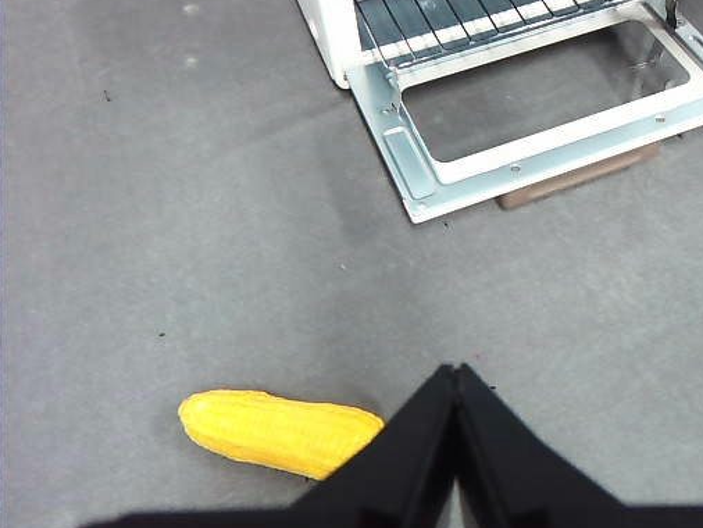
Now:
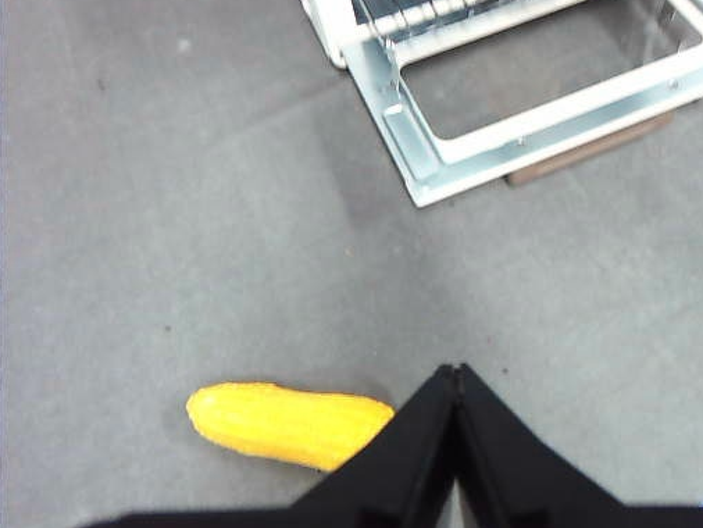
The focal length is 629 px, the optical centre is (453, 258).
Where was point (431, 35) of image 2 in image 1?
[432, 63]
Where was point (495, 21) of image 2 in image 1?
[493, 52]
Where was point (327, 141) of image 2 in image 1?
[326, 159]
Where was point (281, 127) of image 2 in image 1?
[282, 144]
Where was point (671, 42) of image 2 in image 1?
[659, 80]
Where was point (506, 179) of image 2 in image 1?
[499, 202]
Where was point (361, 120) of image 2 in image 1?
[361, 140]
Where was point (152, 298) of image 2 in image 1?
[147, 304]
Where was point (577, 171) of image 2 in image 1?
[567, 198]
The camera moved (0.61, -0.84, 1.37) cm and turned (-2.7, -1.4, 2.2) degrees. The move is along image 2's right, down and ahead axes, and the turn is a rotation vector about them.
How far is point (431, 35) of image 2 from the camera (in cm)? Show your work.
Same point in image 1: (432, 63)
Lens distortion: small
Corrected for the turn = (432, 63) rotated by (2.7, 1.4, -2.2) degrees = (439, 31)
Parallax in x = 439 - 431 = 8 px, too small to triangulate
Depth ≈ 50.6 cm
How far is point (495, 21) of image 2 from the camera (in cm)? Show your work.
Same point in image 1: (493, 52)
Lens distortion: small
Corrected for the turn = (493, 52) rotated by (2.7, 1.4, -2.2) degrees = (501, 17)
Parallax in x = 501 - 495 = 6 px, too small to triangulate
Depth ≈ 51.1 cm
